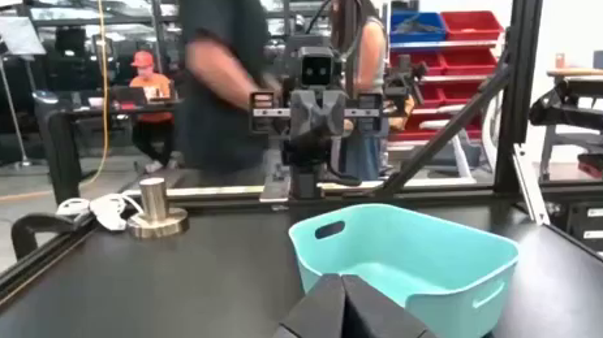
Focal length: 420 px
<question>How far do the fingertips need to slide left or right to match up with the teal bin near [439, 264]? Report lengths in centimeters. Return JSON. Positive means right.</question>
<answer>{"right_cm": 15.3}</answer>
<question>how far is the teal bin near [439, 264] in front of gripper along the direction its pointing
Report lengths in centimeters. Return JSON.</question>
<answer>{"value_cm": 36.8}</answer>
